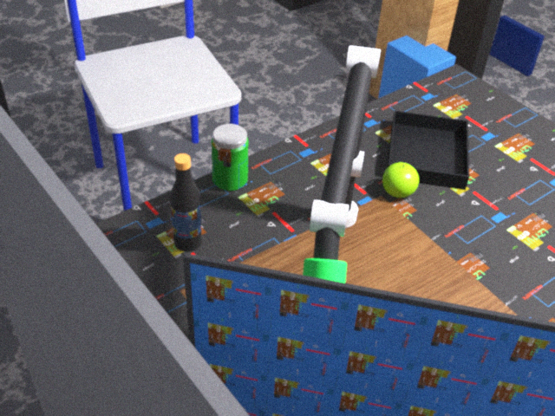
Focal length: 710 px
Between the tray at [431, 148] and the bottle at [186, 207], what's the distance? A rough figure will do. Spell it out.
Seventy centimetres
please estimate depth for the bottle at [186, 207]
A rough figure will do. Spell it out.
One hundred forty-two centimetres
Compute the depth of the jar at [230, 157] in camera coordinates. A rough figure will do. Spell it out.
One hundred fifty-eight centimetres
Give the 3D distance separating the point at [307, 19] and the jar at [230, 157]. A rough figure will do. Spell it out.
Two hundred thirteen centimetres
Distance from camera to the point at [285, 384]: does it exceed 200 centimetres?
No
